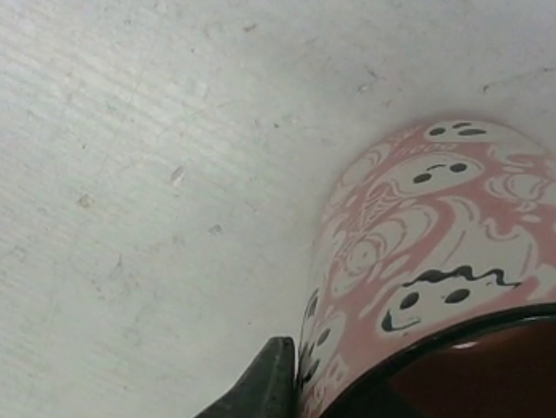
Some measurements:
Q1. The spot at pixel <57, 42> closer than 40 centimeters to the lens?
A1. Yes

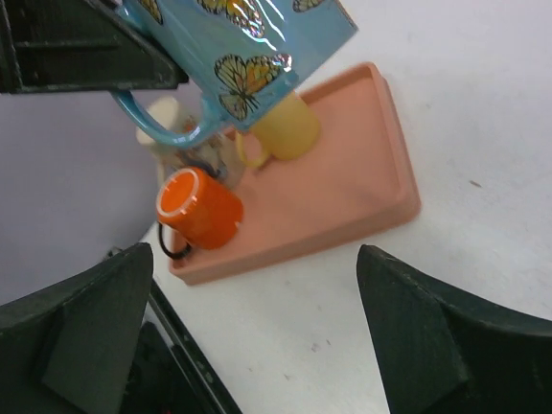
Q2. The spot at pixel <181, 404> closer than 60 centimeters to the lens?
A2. Yes

